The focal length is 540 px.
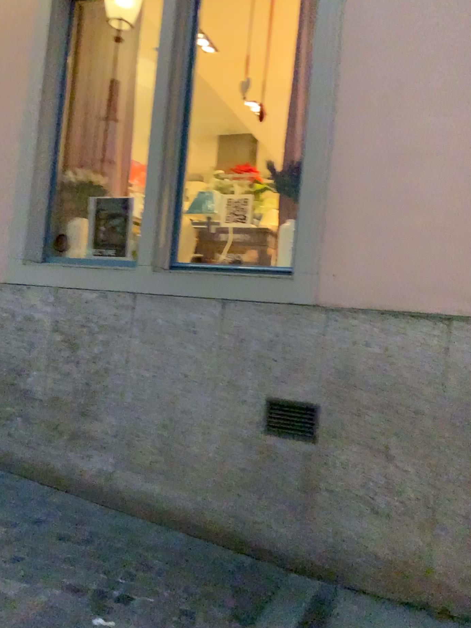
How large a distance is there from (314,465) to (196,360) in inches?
35.2

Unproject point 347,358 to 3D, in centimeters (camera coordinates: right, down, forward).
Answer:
(59, 23, 286)

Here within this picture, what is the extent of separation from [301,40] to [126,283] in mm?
2003

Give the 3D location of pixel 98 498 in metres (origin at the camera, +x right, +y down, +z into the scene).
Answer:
(-0.84, 1.14, 3.35)

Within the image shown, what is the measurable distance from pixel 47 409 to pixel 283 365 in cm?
165

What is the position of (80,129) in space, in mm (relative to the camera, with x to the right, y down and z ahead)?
(-1201, -1430, 4197)

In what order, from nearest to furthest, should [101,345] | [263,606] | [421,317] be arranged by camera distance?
[263,606] → [421,317] → [101,345]

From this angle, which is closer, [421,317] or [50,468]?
[421,317]

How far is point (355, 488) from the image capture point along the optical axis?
279 centimetres

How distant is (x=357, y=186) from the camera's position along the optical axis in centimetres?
293

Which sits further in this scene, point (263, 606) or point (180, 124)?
point (180, 124)

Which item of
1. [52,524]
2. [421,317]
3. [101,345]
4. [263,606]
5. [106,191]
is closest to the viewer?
[263,606]

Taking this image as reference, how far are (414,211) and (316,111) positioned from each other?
0.80 metres

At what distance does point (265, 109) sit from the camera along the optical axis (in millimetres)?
3778

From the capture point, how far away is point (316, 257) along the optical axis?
2.98 m

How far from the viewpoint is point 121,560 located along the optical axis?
8.82 ft

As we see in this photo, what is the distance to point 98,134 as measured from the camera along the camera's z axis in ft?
13.8

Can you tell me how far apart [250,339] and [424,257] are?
1.04m

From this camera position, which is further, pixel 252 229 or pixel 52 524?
pixel 252 229

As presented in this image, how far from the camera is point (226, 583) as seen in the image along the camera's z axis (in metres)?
2.63

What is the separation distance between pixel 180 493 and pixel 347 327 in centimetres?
136

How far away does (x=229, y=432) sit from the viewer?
3.08m

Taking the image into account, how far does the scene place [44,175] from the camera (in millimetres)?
3900
